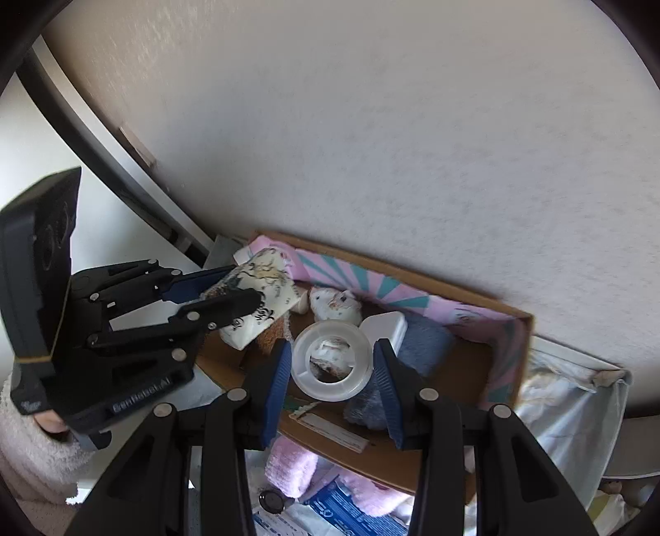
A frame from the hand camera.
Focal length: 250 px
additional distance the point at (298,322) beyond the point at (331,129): 16.4 centimeters.
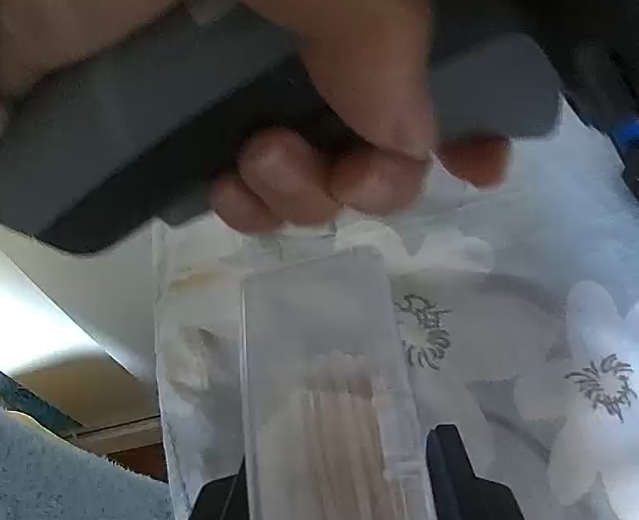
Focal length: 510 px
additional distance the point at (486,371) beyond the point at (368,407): 5.4 centimeters.
